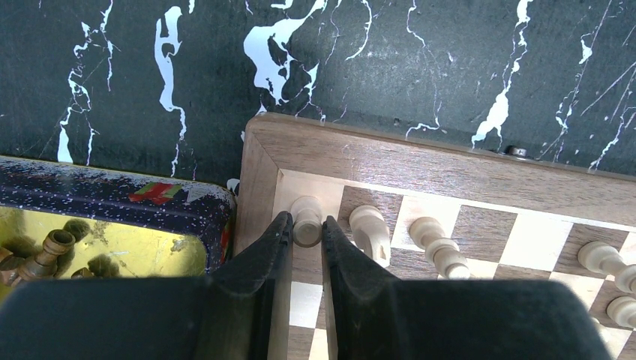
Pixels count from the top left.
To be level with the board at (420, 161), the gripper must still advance 2.7 centimetres.
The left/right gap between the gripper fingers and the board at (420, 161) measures 5.5 centimetres right.
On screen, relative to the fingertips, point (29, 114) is higher.
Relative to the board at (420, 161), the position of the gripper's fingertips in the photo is lower.
